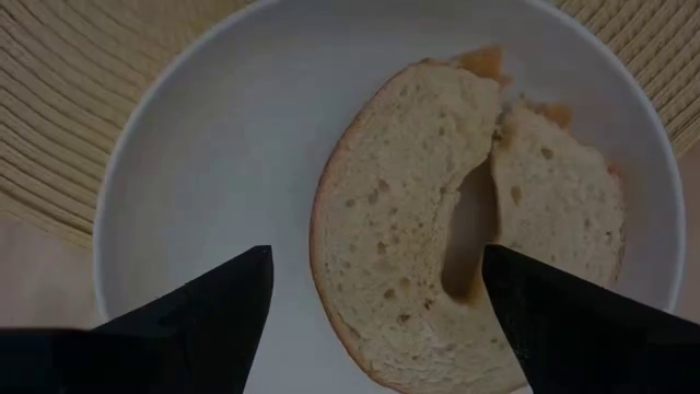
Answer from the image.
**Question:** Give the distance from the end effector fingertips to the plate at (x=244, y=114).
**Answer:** 0.06 m

